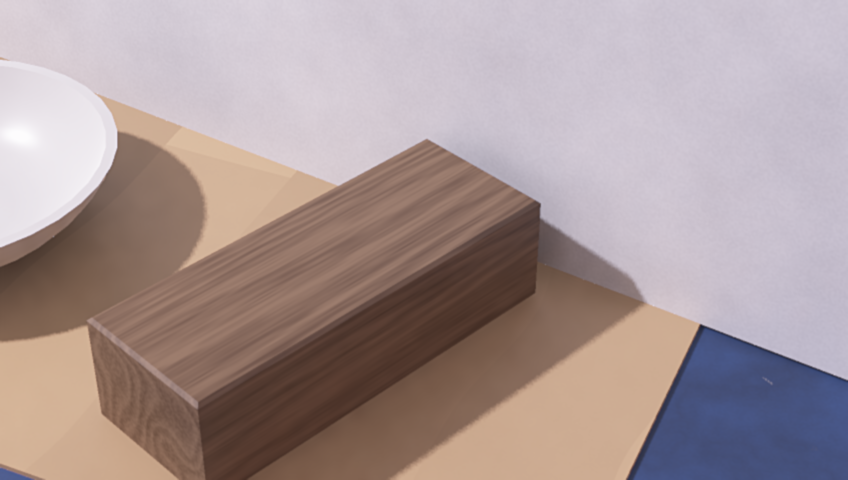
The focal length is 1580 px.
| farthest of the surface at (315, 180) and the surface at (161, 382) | The surface at (315, 180) |
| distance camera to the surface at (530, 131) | 39.0 cm |
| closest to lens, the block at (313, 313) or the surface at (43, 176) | The block at (313, 313) |
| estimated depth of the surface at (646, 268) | 39.2 cm |
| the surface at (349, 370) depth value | 35.6 cm |
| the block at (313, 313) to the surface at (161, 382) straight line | 3.7 cm |
